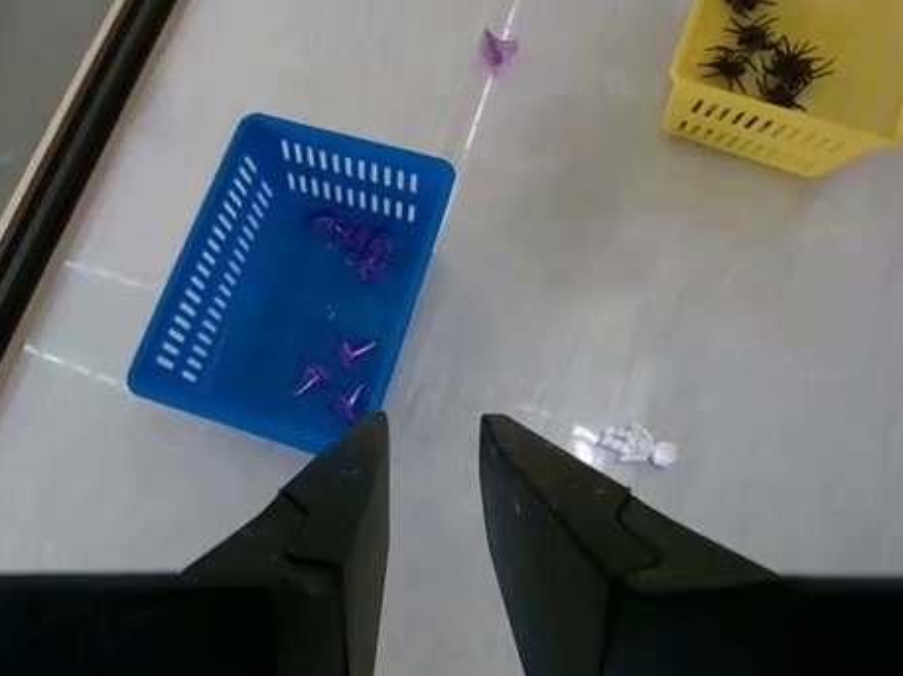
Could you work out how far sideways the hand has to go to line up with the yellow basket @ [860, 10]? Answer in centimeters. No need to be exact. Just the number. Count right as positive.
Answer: 28
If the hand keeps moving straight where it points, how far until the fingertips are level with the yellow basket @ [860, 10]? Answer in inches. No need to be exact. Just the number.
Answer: 13
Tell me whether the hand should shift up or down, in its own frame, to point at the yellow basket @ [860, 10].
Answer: up
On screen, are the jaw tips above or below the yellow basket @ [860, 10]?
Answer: below
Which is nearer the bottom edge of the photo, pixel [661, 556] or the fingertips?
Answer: pixel [661, 556]
